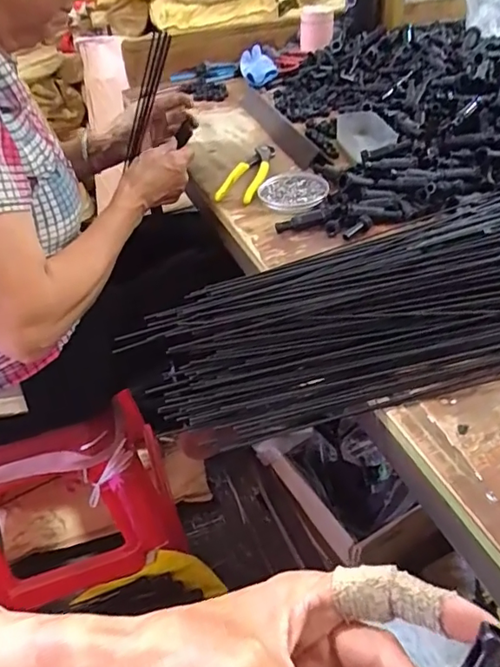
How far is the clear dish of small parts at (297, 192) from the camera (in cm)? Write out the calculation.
Edges: (260, 200), (329, 184)
Real size across the line of sight ≈ 9.3 cm
Apparent size = √((329 - 260)² + (200 - 184)²) = 71 px
Focal length ≈ 530 px
Distance = focal length · real size / apparent size = 530 · 9.3 / 71 = 69.4 cm
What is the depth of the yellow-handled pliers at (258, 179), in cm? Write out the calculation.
Edges: (260, 146), (219, 202)
Real size across the line of sight ≈ 9.7 cm
Apparent size = √((260 - 219)² + (202 - 146)²) = 69 px
Distance = focal length · real size / apparent size = 530 · 9.7 / 69 = 74.5 cm
